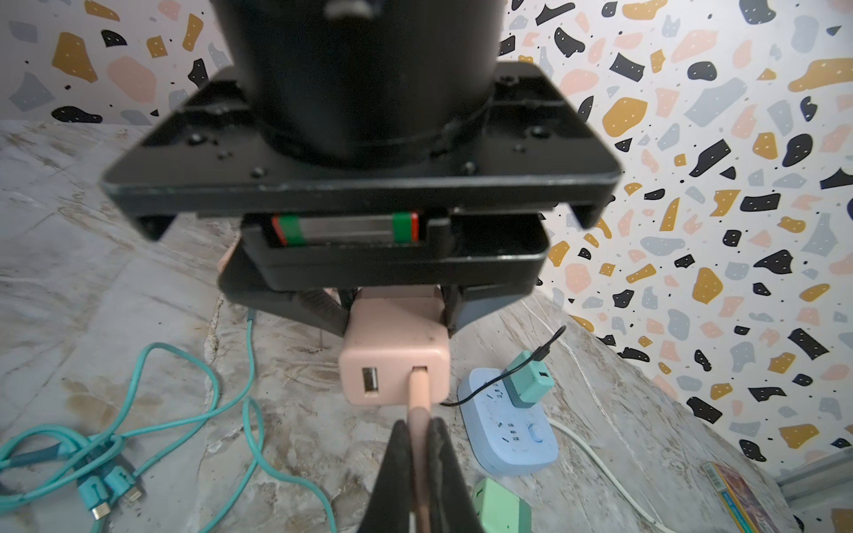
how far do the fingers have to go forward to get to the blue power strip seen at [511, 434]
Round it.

5 in forward.

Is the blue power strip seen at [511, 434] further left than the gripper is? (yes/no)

No.

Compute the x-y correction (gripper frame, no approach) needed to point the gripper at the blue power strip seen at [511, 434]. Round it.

4 in right, 7 in down.

